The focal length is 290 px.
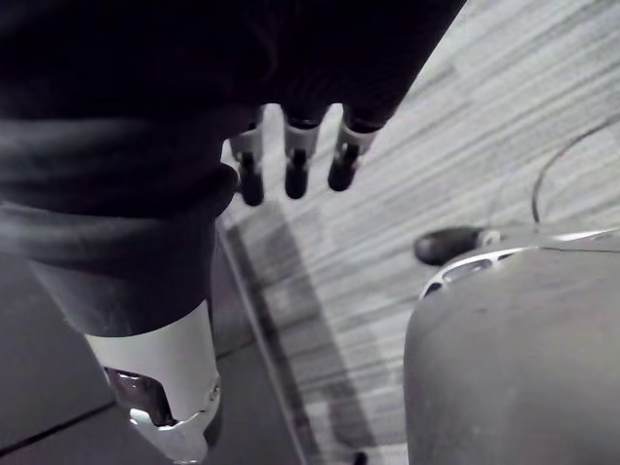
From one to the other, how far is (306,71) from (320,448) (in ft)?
2.823

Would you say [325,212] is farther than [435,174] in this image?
Yes

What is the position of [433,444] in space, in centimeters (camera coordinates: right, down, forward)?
(5.1, 8.8, 12.0)

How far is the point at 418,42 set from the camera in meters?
0.063

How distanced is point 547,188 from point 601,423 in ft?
1.730

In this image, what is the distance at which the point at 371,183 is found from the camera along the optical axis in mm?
619

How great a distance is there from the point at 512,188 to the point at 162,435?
0.607 m

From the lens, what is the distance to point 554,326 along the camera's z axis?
0.125m

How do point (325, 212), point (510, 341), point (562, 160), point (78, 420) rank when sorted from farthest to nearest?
point (325, 212)
point (562, 160)
point (78, 420)
point (510, 341)

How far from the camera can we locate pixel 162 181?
47 mm

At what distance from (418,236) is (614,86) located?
0.369 m

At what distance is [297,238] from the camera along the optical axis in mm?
699

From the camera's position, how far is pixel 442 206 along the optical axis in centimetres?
56.6

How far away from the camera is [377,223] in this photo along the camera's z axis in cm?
61.8

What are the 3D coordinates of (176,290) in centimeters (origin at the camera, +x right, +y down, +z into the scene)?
(-2.7, 1.2, 5.9)

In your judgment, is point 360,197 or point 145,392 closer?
point 145,392

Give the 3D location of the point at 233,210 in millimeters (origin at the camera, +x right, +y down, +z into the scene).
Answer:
(-204, -60, 782)

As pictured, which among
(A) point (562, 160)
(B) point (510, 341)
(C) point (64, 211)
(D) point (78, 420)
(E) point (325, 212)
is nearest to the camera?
(C) point (64, 211)

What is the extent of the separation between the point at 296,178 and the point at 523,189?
52.3 cm

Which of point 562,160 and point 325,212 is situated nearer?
point 562,160

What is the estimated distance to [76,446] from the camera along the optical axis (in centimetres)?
24.2

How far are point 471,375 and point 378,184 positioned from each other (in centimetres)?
51.8

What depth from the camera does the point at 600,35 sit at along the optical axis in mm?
462
